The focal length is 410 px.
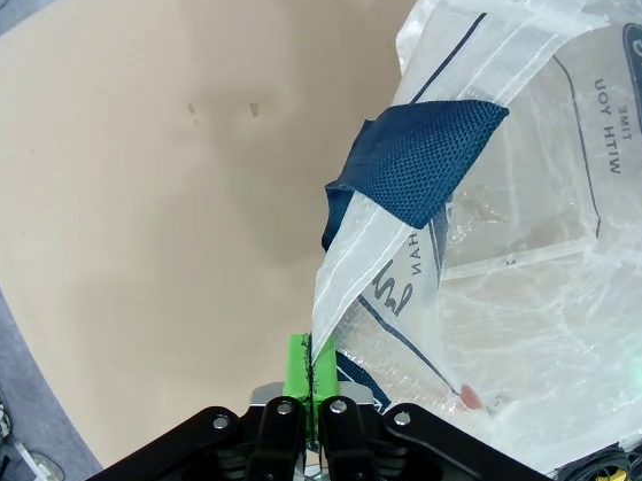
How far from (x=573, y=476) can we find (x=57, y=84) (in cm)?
96.4

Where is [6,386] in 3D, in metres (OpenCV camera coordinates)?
(-1.600, 0.727, 1.587)

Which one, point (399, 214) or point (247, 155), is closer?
point (399, 214)

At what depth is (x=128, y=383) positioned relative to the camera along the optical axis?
43.6cm

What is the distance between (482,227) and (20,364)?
81.26 inches

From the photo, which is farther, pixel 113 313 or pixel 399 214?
pixel 113 313

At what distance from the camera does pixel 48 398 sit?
1.577 m

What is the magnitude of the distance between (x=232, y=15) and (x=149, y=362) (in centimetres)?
37.2

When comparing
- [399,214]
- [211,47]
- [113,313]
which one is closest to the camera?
[399,214]

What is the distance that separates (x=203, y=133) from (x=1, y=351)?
76.86 inches

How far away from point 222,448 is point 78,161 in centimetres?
37.8

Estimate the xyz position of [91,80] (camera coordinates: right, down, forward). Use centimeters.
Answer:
(-22.5, -15.8, 34.5)

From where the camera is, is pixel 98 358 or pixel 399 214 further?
pixel 98 358

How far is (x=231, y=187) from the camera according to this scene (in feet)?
1.241

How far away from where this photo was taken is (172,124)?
0.361 metres

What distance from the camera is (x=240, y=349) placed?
42.3cm

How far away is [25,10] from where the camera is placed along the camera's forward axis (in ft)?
3.608

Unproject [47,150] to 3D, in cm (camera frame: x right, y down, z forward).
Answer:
(-28.4, -9.5, 36.2)

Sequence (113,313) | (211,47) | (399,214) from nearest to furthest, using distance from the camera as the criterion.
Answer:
(399,214) → (211,47) → (113,313)

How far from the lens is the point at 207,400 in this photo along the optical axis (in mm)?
441

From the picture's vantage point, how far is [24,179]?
36.9cm

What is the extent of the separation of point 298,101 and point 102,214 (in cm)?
22.4

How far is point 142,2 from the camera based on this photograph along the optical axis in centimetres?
32.6
